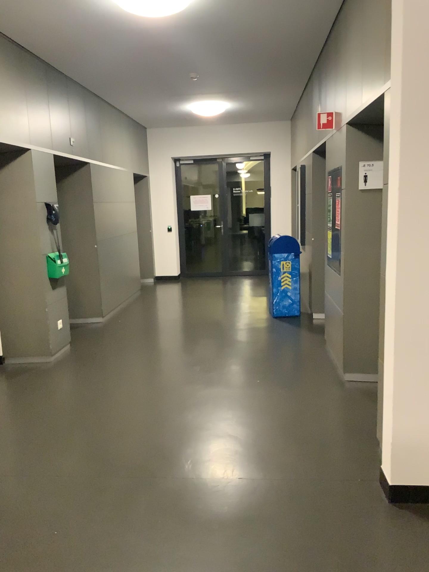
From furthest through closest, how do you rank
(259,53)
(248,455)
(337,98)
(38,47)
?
(259,53) > (38,47) > (337,98) > (248,455)

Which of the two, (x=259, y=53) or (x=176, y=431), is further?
(x=259, y=53)

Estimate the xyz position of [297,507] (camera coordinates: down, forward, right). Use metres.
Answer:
(1.13, 2.37, 0.42)

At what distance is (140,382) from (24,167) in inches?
90.2

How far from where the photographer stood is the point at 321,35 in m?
4.21

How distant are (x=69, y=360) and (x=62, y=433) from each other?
5.13 ft

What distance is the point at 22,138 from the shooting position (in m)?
4.26

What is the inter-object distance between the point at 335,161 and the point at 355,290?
117 cm

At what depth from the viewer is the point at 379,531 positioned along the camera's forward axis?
2.18 meters

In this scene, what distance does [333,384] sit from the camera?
3.92m

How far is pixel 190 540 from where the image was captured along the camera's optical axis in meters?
2.17

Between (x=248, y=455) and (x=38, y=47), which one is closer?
(x=248, y=455)

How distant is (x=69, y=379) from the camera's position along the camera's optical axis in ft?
13.8

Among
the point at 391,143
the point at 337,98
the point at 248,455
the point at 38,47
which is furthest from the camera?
the point at 38,47

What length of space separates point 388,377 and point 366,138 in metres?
2.01

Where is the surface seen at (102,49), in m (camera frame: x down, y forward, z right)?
(-2.12, 4.39, -1.02)

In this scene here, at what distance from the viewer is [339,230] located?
387cm

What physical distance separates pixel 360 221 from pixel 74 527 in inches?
114

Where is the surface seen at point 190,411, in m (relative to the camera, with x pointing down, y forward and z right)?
(0.97, 3.52, -0.17)

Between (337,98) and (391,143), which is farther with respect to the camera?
(337,98)

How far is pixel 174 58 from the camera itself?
4.77m

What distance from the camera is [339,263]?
3.88 meters

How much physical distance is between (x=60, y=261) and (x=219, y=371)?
1.98 meters
